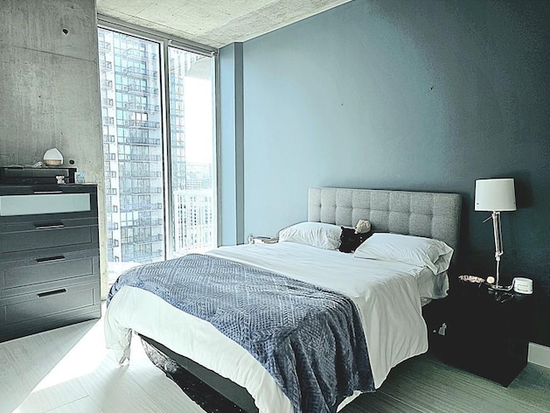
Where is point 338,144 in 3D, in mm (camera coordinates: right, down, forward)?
(667, -644, 4206)

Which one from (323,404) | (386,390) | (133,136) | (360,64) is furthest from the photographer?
(133,136)

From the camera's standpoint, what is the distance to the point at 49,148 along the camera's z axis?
12.6ft

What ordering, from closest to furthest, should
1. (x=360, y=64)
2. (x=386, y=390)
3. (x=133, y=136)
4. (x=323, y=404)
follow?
(x=323, y=404)
(x=386, y=390)
(x=360, y=64)
(x=133, y=136)

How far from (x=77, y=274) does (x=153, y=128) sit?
2058 millimetres

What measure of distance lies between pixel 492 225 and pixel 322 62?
238cm

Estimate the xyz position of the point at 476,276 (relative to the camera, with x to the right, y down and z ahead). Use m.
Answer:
(1.54, 0.54, 3.08)

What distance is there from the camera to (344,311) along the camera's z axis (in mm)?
2125

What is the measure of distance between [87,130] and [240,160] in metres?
1.94

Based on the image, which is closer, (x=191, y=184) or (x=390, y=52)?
(x=390, y=52)

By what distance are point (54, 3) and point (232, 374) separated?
3821mm

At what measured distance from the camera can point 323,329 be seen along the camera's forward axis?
6.49ft

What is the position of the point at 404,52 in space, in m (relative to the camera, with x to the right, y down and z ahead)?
(1.15, -1.37, 3.59)

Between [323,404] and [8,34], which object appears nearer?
[323,404]

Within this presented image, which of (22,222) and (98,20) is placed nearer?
(22,222)

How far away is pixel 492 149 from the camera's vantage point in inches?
121

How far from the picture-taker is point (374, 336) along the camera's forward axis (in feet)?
7.40

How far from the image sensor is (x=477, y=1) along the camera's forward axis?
10.2ft

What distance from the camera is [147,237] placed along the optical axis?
4.92 m

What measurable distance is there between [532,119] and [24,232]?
3.99 m

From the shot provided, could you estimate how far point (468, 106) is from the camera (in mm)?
3200

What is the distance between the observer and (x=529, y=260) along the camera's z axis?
2.94 meters

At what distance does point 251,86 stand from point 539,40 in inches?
127
